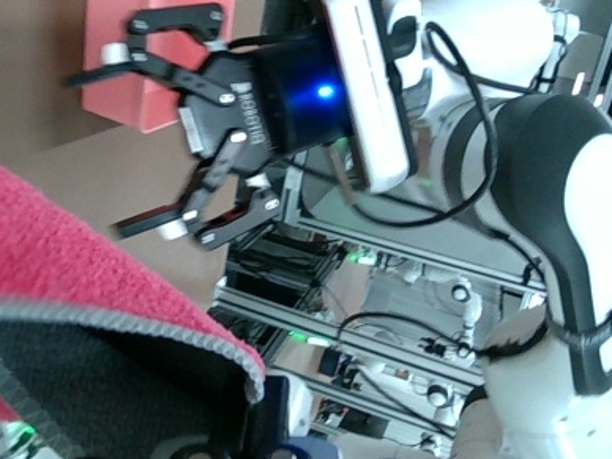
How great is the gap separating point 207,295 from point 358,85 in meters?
1.182

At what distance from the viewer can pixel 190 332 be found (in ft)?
0.417

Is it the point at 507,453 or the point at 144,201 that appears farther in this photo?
the point at 144,201

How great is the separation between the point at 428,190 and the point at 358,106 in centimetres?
12.2

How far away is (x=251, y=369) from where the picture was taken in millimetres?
143

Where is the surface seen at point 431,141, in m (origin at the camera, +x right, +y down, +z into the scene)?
(0.099, -0.071, 0.483)

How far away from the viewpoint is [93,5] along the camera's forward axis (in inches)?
30.45

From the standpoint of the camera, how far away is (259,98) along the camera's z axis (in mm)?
415

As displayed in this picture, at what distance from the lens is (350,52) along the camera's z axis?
404 mm

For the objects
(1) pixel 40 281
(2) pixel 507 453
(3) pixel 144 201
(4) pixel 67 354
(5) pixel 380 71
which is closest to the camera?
(1) pixel 40 281

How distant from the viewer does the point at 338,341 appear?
1566 millimetres

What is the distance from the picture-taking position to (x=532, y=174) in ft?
1.368

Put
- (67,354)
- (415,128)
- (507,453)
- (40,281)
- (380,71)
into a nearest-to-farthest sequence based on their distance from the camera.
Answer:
(40,281) < (67,354) < (380,71) < (415,128) < (507,453)

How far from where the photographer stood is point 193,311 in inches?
5.22

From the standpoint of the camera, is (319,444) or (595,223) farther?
(595,223)

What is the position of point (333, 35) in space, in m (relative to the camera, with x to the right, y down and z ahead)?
(0.018, -0.131, 0.402)

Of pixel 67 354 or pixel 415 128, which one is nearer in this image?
pixel 67 354

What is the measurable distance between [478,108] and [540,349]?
0.745ft

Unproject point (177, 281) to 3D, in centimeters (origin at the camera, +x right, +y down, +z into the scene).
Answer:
(-27.6, 11.0, 131.7)

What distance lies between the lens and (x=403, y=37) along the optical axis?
1.361ft

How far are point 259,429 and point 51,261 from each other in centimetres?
5.7

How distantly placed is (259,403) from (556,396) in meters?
0.448

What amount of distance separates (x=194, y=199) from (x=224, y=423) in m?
0.299
